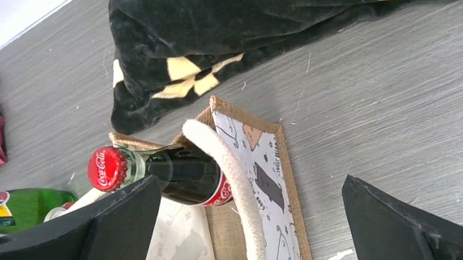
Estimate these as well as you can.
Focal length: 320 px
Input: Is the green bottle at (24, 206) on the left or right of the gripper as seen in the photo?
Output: left
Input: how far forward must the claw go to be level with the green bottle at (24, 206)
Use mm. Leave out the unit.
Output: 138
